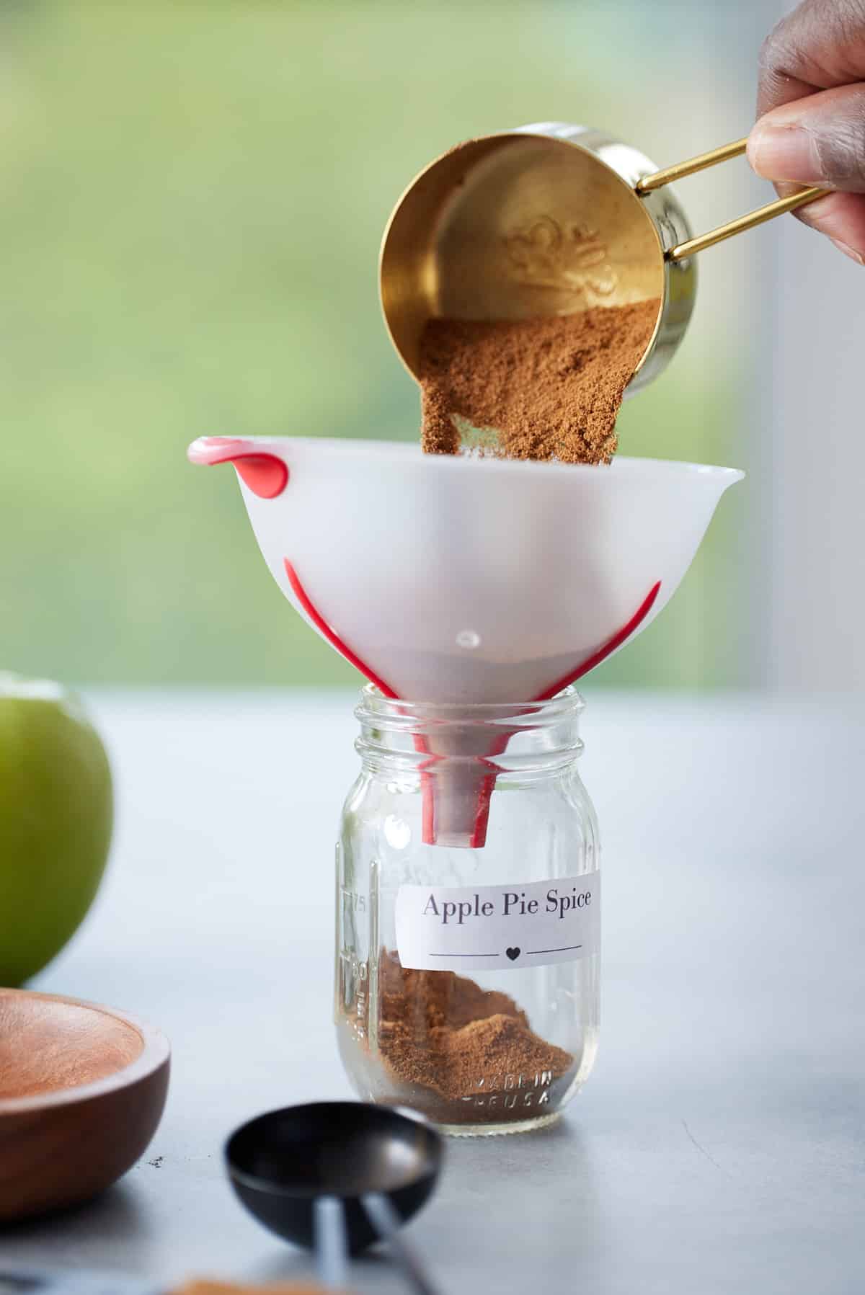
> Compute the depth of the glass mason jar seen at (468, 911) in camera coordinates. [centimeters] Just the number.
61.3
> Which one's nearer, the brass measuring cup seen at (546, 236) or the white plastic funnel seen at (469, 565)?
white plastic funnel
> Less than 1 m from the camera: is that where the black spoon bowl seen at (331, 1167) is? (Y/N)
Y
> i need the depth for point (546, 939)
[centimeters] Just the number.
62.1
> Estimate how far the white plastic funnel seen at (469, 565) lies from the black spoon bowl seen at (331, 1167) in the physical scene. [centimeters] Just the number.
15.4
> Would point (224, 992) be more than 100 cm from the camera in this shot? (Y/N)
N
